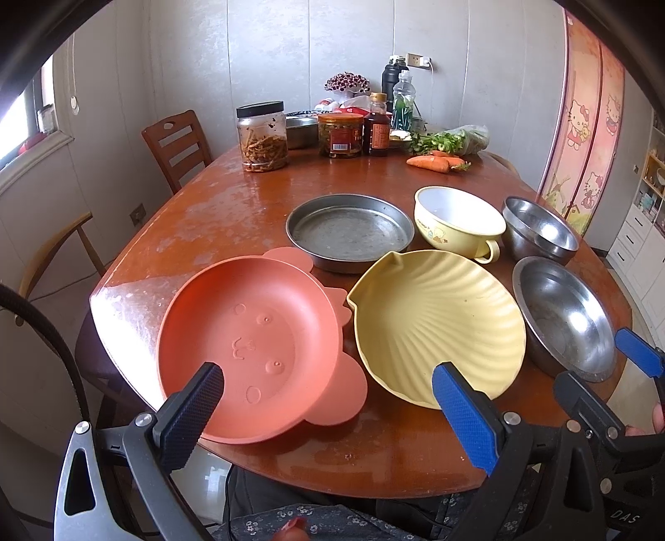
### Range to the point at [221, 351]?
about 17.8 centimeters

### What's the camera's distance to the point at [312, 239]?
about 28.1 centimeters

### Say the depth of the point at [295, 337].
about 18.9 centimeters

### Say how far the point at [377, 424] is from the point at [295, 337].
about 8.7 centimeters

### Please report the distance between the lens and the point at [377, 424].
about 14.6 centimeters

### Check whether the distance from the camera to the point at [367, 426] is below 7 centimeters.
no

